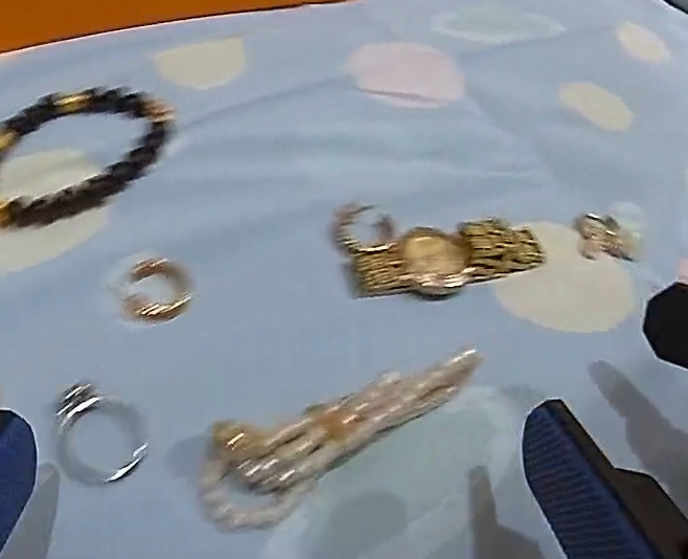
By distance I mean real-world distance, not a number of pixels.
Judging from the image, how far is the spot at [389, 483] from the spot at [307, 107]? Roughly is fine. 14 centimetres
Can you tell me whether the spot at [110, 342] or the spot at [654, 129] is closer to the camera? The spot at [110, 342]
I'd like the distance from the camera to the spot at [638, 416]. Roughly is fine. 16 centimetres
